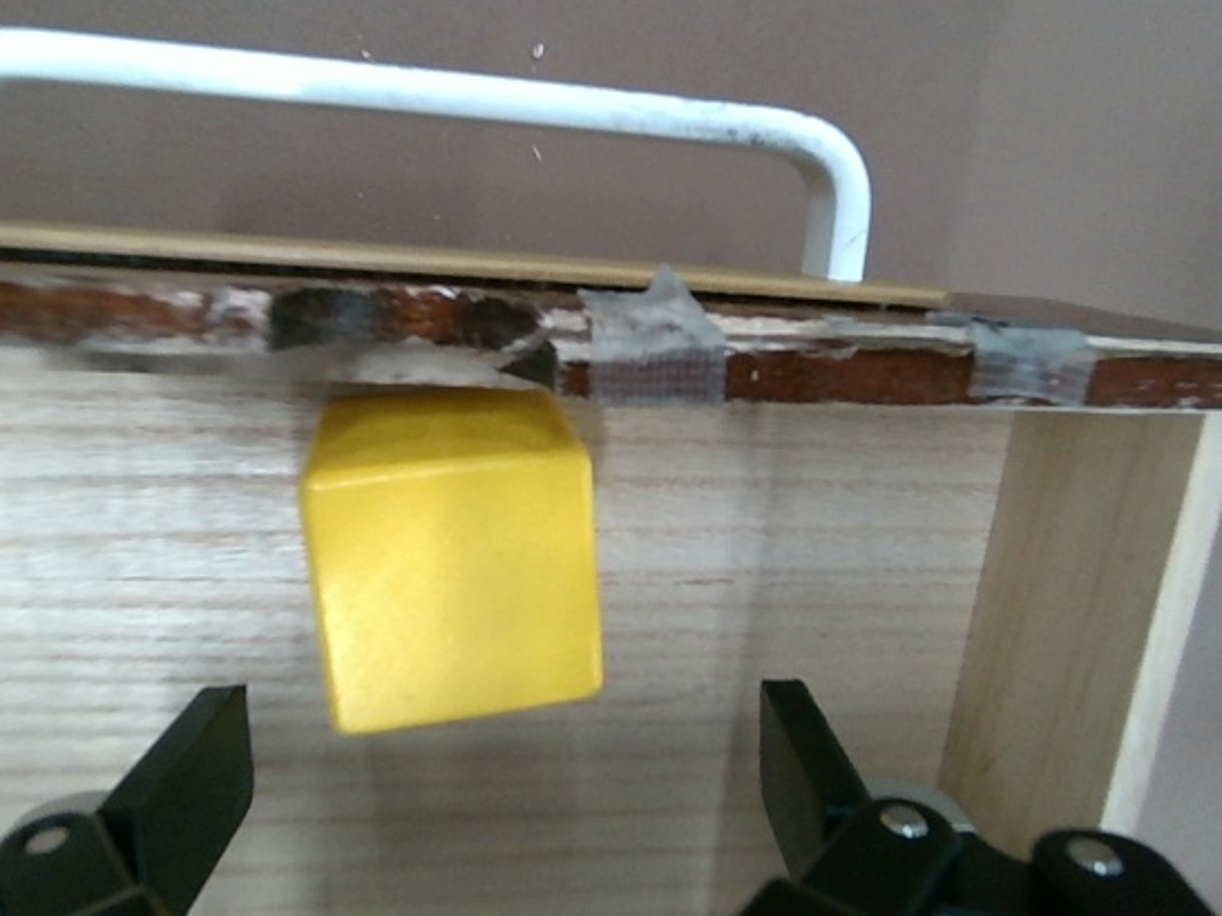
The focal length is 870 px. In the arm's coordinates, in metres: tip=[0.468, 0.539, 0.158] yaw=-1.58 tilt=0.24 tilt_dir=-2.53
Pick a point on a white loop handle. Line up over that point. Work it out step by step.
White loop handle: at (380, 92)
Spot straight below the gripper: (507, 697)
Gap right in the image ≈ -0.015 m
Gap up in the image ≈ 0.109 m
Image right, in the arm's axes = (cos(yaw), sin(yaw)) = (cos(-1.58), sin(-1.58)) = (-0.009, -1.000)
Image up, in the arm's axes = (-sin(yaw), cos(yaw)) = (1.000, -0.009)
Move = gap right * image right + gap up * image up = -0.015 * (-0.009, -1.000) + 0.109 * (1.000, -0.009) = (0.109, 0.014) m
Goal = tip + move = (0.468, 0.539) + (0.109, 0.014) = (0.577, 0.553) m
Distance to move = sqrt(0.109^2 + 0.014^2) = 0.110 m
Lined up to begin with (within 0.02 m)? 0.110 >= 0.02, so no
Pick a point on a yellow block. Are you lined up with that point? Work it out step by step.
Yellow block: at (454, 559)
Spot straight below the gripper: (507, 697)
Gap right in the image ≈ -0.008 m
Gap up in the image ≈ 0.036 m
Image right, in the arm's axes = (cos(yaw), sin(yaw)) = (cos(-1.58), sin(-1.58)) = (-0.009, -1.000)
Image up, in the arm's axes = (-sin(yaw), cos(yaw)) = (1.000, -0.009)
Move = gap right * image right + gap up * image up = -0.008 * (-0.009, -1.000) + 0.036 * (1.000, -0.009) = (0.036, 0.008) m
Goal = tip + move = (0.468, 0.539) + (0.036, 0.008) = (0.504, 0.547) m
Distance to move = sqrt(0.036^2 + 0.008^2) = 0.037 m
Lined up (within 0.02 m)? 0.037 >= 0.02, so no
